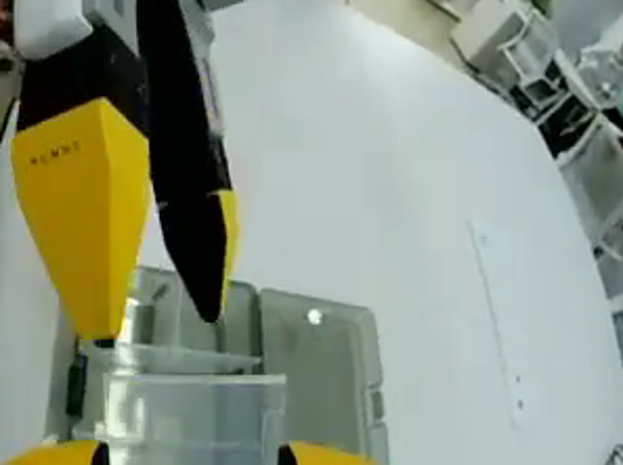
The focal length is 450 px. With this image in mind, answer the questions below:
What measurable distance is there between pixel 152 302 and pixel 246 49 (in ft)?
1.180

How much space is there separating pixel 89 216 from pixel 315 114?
1.527 feet

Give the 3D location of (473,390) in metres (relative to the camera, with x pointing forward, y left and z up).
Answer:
(0.449, -0.187, -0.167)

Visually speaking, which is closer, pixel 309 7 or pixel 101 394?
pixel 101 394

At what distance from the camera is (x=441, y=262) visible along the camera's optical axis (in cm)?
51.9

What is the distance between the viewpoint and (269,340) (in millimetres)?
300

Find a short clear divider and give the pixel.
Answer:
[194,447]

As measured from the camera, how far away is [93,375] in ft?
0.793

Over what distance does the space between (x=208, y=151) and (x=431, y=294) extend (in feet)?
1.232

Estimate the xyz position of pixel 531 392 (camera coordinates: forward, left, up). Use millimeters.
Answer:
(521, -309, -204)

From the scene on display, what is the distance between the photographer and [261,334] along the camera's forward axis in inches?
11.14

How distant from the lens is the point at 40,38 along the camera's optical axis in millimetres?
70

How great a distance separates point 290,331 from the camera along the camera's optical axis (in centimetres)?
31.5

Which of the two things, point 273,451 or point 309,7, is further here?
point 309,7

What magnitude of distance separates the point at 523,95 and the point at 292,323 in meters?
3.646

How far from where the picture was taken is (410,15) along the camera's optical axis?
11.360ft

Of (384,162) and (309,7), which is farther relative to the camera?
(309,7)

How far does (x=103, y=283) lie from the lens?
0.254 ft
